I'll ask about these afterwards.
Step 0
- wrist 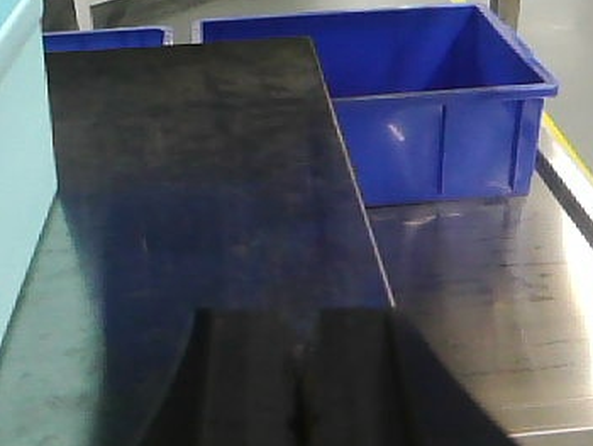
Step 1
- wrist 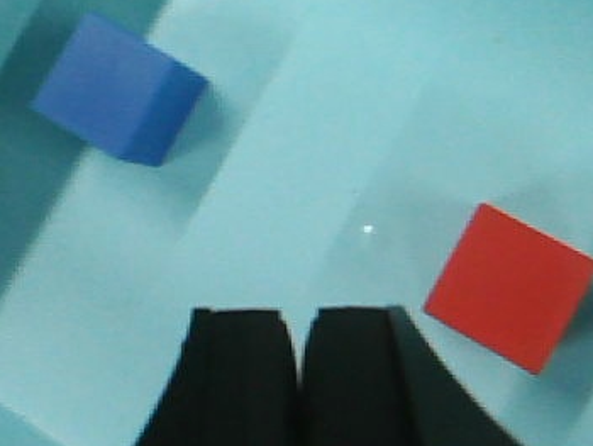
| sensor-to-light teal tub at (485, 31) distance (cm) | 28.2 |
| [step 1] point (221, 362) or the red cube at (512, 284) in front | point (221, 362) |
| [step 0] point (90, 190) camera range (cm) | 41.0 |
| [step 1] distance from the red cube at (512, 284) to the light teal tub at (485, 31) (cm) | 9.7 |
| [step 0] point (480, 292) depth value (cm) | 101.6 |
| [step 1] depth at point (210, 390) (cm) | 9.4 |
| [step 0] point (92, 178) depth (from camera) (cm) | 42.0 |
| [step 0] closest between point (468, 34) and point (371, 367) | point (371, 367) |
